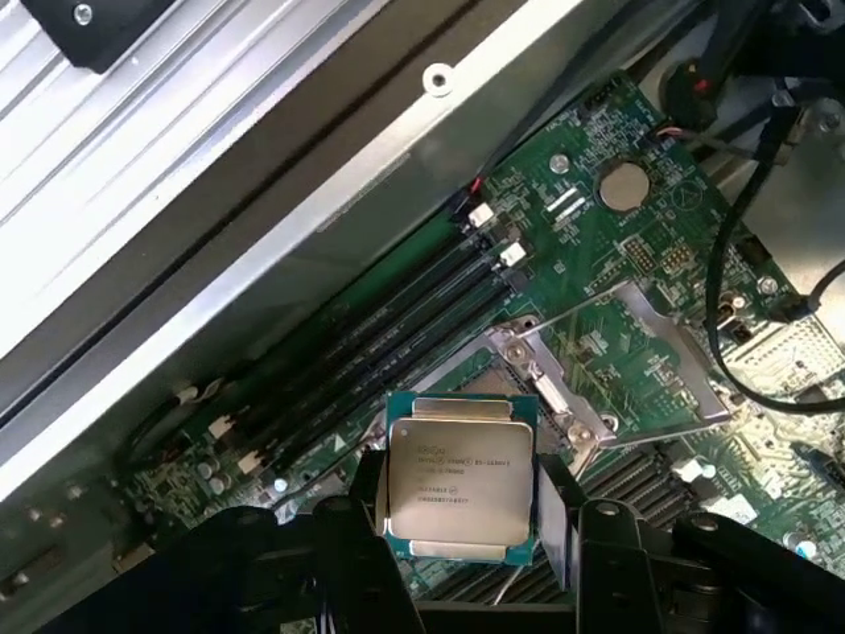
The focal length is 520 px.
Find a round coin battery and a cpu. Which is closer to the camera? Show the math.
Round coin battery: at (623, 185), depth ≈ 21.4 cm
Cpu: at (458, 478), depth ≈ 13.9 cm
Comparison: 13.9 < 21.4
Closer: cpu
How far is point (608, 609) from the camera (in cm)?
7.2
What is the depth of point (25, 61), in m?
0.26
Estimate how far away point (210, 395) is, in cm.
23.7
